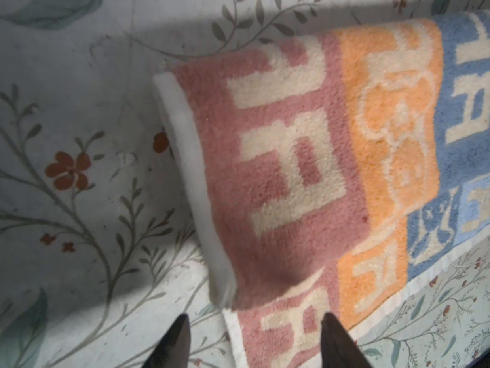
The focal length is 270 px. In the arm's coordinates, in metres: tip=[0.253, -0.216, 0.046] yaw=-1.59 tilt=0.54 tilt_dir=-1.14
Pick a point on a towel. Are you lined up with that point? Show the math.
Towel: pixel (348, 138)
Where the gripper would land: (216, 278)
Error right in the image ~ 0.047 m
Error up in the image ~ 0.060 m
Image right, in the arm's axes = (cos(yaw), sin(yaw)) = (cos(-1.59), sin(-1.59)) = (-0.019, -1.000)
Image up, in the arm's axes = (-sin(yaw), cos(yaw)) = (1.000, -0.019)
Move = error right * image right + error up * image up = 0.047 * (-0.019, -1.000) + 0.060 * (1.000, -0.019) = (0.059, -0.048) m
Goal = tip + move = (0.253, -0.216) + (0.059, -0.048) = (0.312, -0.264) m
Length of the move = sqrt(0.059**2 + (-0.048)**2) = 0.076 m
Lined up (within 0.02 m)? 0.076 >= 0.02, so no
